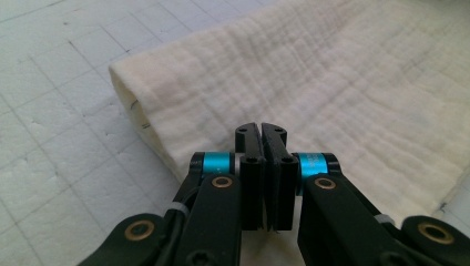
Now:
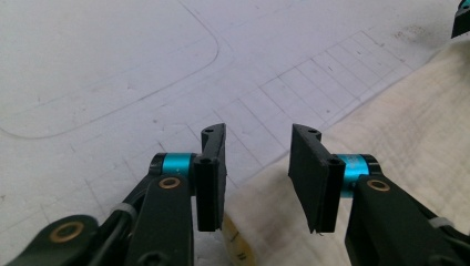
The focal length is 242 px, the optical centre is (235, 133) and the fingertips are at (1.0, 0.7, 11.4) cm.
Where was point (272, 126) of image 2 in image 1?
[193, 25]
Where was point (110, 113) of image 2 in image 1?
[14, 17]
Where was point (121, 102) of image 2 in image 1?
[27, 7]
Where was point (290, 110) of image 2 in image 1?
[214, 11]
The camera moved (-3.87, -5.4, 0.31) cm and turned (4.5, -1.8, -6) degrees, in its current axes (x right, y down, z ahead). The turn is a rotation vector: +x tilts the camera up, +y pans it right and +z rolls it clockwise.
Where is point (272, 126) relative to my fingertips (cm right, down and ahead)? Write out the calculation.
In image 1: (193, 25)
Lens distortion: small
Without the rotation = (193, 25) rotated by (-4.5, 1.8, 6) degrees = (212, 44)
Disparity in y = 44 - 126 = -82 px
Pixels from centre = 44 - 133 = -89 px
Depth = (focal length × move down - pixels from centre × move ahead) / disparity = (242 × (-5.4) - (-89) × 0.31) / (-82) = (-1306.8 - (-27.59)) / (-82) = -1279.21 / (-82) = 15.6 cm
Right of the camera = (x - centre x) × depth / focal length = (272 - 235) × 15.6 / 242 = 2.4 cm
Down from the camera = (y - centre y) × depth / focal length = (126 - 133) × 15.6 / 242 = -0.5 cm
From the fingertips = (right, down, depth) - fingertips = (2.4, -0.5, 15.6) - (1.0, 0.7, 11.4) = (1.4, -1.2, 4.2) cm
Between the fingers? no
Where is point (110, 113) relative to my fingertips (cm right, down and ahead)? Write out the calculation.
In image 1: (14, 17)
Lens distortion: small
Without the rotation = (14, 17) rotated by (-4.5, 1.8, 6) degrees = (47, 22)
Disparity in y = 22 - 113 = -91 px
Pixels from centre = 22 - 133 = -111 px
Depth = (focal length × move down - pixels from centre × move ahead) / disparity = (242 × (-5.4) - (-111) × 0.31) / (-91) = (-1306.8 - (-34.41)) / (-91) = -1272.39 / (-91) = 14.0 cm
Right of the camera = (x - centre x) × depth / focal length = (110 - 235) × 14.0 / 242 = -7.2 cm
Down from the camera = (y - centre y) × depth / focal length = (113 - 133) × 14.0 / 242 = -1.2 cm
From the fingertips = (right, down, depth) - fingertips = (-7.2, -1.2, 14.0) - (1.0, 0.7, 11.4) = (-8.2, -1.9, 2.6) cm
Between the fingers? no
